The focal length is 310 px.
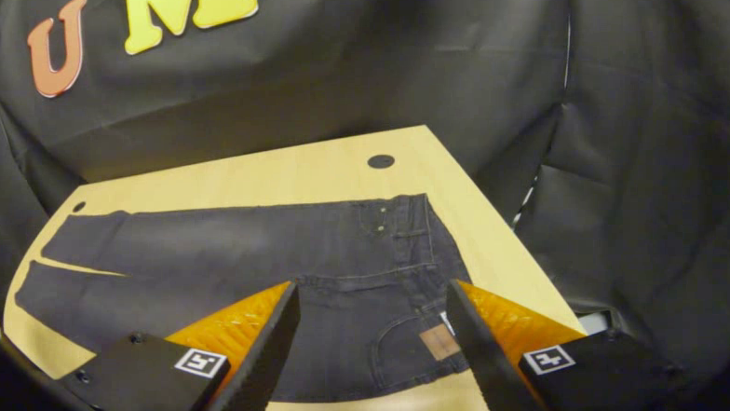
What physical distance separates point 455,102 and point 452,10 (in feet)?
0.836

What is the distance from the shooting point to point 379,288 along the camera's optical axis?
1.032 feet

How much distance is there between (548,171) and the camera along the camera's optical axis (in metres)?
0.817

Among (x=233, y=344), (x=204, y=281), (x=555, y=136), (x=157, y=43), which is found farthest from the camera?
(x=555, y=136)

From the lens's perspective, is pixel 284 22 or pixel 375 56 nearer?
pixel 284 22

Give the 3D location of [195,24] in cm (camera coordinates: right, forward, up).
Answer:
(-35.9, 43.0, 40.3)

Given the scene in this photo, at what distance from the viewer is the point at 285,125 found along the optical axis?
64.2 cm

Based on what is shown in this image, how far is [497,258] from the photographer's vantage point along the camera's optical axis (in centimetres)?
33.5

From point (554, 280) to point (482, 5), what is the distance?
1.091m

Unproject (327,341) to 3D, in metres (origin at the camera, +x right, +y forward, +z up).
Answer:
(-0.037, 0.268, -0.155)

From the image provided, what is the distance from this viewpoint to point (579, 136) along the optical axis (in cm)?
67.4

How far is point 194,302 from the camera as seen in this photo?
1.070 feet

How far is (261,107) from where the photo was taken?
59.6 centimetres

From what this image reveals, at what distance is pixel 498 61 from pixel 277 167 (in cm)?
59.1

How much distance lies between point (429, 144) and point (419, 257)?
34.6 centimetres

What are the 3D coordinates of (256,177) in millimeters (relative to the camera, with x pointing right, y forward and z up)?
(-226, 589, 61)

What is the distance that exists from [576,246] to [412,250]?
0.843m

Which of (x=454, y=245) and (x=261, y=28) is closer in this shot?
(x=454, y=245)

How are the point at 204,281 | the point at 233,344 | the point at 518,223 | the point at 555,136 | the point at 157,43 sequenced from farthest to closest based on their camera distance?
the point at 518,223 → the point at 555,136 → the point at 157,43 → the point at 204,281 → the point at 233,344

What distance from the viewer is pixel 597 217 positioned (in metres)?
0.739

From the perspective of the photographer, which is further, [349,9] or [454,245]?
[349,9]

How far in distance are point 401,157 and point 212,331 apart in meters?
0.523

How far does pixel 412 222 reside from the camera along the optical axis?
400mm
